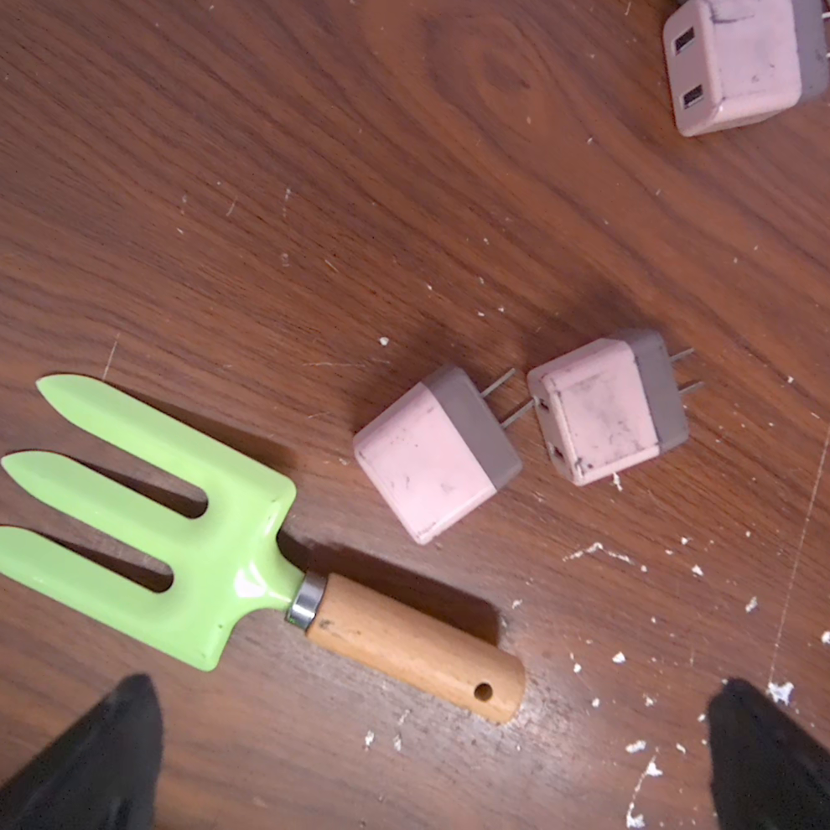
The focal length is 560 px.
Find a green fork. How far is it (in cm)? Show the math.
Pixel: (235, 576)
Opposite edges: (8, 455), (516, 709)
Apparent size = √((516 - 8)² + (709 - 455)²) = 568 px
Actual size ≈ 19.0 cm
Depth = focal length · actual size / apparent size = 560 · 19.0 / 568 = 18.7 cm
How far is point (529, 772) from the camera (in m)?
0.23
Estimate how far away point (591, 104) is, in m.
0.21
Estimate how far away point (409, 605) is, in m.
0.22
